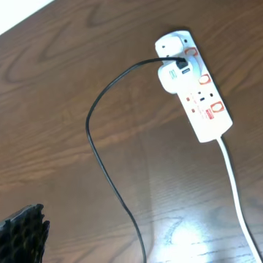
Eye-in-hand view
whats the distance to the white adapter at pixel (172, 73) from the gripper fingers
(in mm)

325

